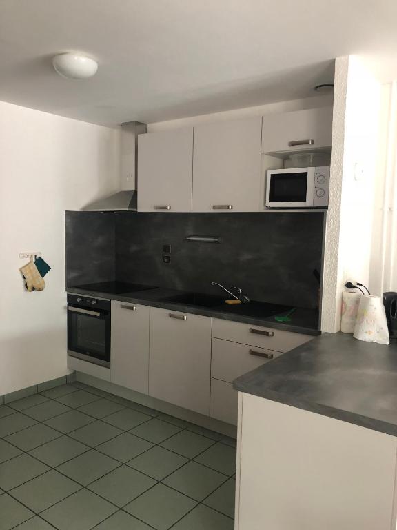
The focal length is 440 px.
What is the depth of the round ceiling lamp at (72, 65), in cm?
226.8
